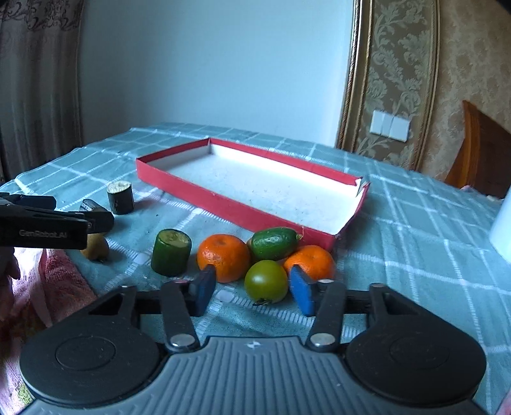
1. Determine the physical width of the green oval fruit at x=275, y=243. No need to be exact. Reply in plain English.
The span of the green oval fruit at x=275, y=243 from edge to edge is 3 cm.
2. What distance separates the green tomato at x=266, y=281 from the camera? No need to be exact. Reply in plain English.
The camera is separated from the green tomato at x=266, y=281 by 18 cm.
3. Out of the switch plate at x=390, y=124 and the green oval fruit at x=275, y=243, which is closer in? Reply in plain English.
From the camera's viewpoint, the closer of the switch plate at x=390, y=124 and the green oval fruit at x=275, y=243 is the green oval fruit.
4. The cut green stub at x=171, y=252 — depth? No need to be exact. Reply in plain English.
In this image, the depth of the cut green stub at x=171, y=252 is roughly 19 cm.
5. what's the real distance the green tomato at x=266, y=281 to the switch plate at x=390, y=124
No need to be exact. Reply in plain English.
The switch plate at x=390, y=124 lies at a distance from the green tomato at x=266, y=281 of about 91 cm.
